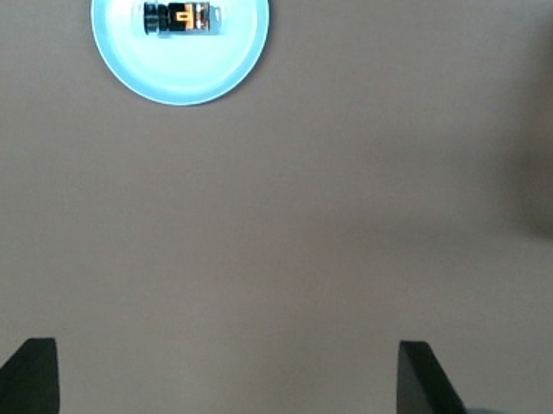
Input: If I'm looking through this camera, how far away is the switch at 183,18?
Output: 0.555 m
Input: If I'm looking through this camera, how far away is the spot at pixel 304,232?
Output: 0.649 m
Input: If I'm looking through this camera, how far away is the spot at pixel 284,284?
Output: 0.665 m
Input: If I'm looking through this camera, how far away is the spot at pixel 436,204?
Output: 0.639 m
Input: If I'm looking through this camera, how far away is the spot at pixel 364,149?
Output: 0.624 m
Input: If I'm looking through this camera, how far away is the spot at pixel 170,257?
Output: 0.659 m
Input: Tell me how far into the scene the spot at pixel 104,57 sits, measured from the camera.
Output: 0.586 m
Input: What distance is the spot at pixel 373,211 from the camera at?
Output: 0.642 m
